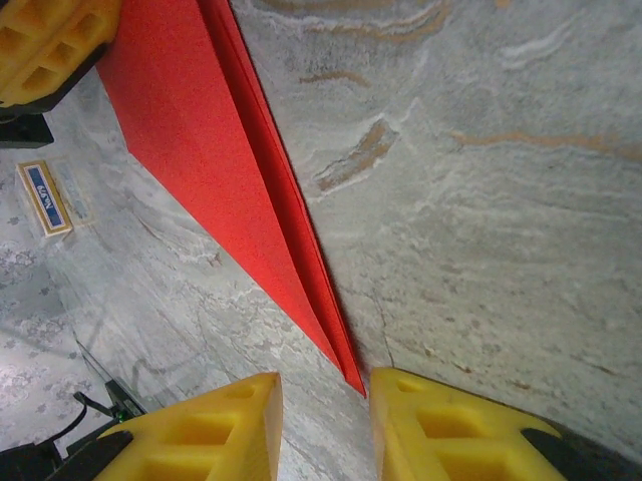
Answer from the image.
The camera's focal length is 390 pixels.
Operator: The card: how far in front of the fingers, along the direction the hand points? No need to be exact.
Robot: 227 mm in the pointing direction.
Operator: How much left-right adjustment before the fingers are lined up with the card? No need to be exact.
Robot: 221 mm to the left to line up with the card.
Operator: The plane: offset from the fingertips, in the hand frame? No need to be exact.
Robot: I'd say 36 mm to the left, 52 mm up and 47 mm forward.
